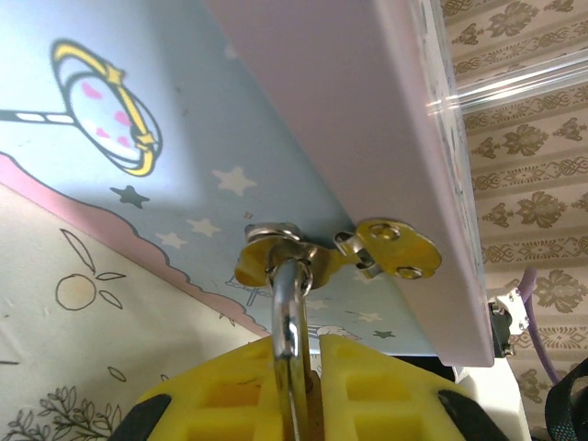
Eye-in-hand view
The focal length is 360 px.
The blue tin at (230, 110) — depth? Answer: 4.8 cm
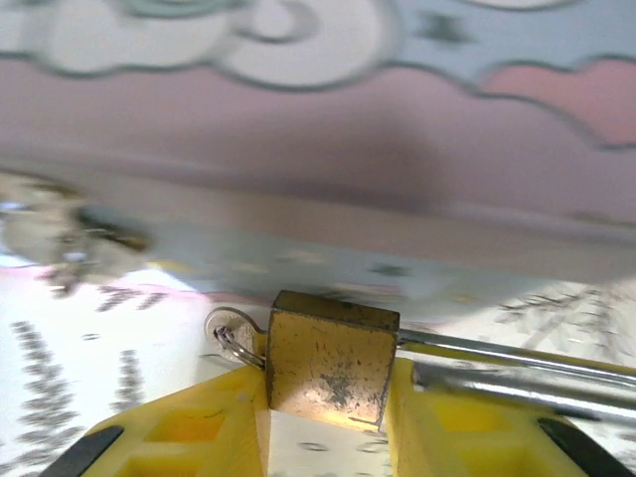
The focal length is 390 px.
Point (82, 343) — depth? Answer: 9.6 cm
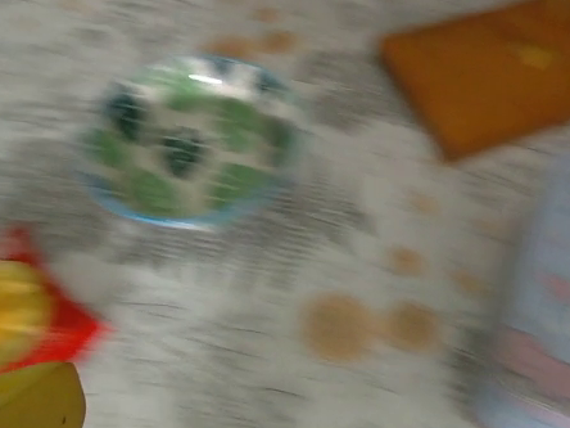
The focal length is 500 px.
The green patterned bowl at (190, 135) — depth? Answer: 33.5 cm
